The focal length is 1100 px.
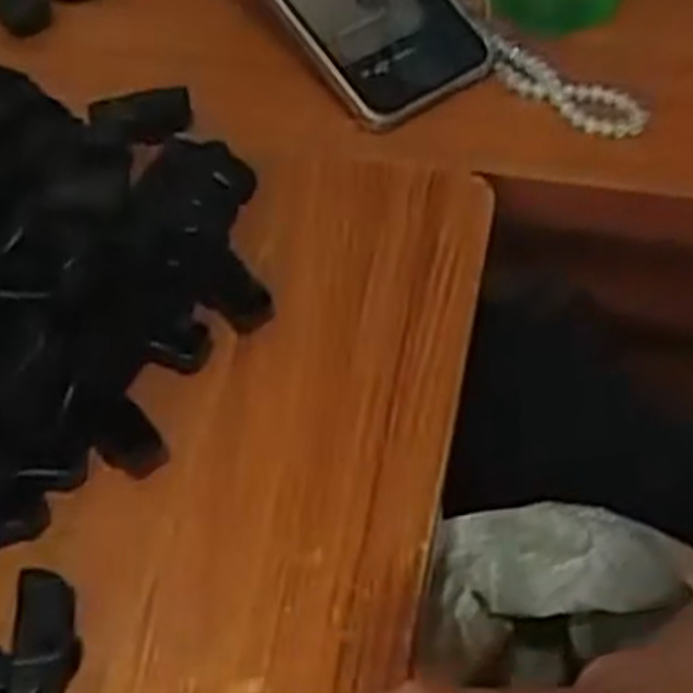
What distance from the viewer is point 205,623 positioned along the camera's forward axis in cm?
37.0

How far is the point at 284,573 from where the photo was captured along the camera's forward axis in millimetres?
382

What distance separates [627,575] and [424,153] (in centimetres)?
20.6

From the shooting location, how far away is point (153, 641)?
366mm

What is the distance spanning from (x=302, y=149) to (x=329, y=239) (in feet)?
0.19

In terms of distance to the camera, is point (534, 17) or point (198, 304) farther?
point (534, 17)

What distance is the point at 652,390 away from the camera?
0.61 metres

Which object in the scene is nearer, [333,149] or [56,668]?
[56,668]

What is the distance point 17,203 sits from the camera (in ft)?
1.42

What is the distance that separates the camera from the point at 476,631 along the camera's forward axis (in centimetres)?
48.7

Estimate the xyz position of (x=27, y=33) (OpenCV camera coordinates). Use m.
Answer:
(-0.169, -0.166, 0.580)

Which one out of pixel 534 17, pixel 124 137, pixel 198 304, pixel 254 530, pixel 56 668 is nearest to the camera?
pixel 56 668

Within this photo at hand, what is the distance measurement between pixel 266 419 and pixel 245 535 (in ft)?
0.16

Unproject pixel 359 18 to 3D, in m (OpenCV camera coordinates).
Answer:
(0.006, -0.156, 0.524)

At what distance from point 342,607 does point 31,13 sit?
371 millimetres

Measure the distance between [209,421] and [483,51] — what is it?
23.9 centimetres

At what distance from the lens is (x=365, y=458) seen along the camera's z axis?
1.352 ft

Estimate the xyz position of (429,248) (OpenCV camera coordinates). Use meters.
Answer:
(0.036, -0.042, 0.474)

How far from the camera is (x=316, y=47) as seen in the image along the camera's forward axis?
0.52 metres

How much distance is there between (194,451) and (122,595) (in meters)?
0.06

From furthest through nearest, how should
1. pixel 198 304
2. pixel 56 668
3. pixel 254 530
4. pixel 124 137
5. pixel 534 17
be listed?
pixel 534 17, pixel 124 137, pixel 198 304, pixel 254 530, pixel 56 668

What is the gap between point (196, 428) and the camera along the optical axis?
418 mm

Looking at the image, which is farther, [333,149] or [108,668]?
[333,149]
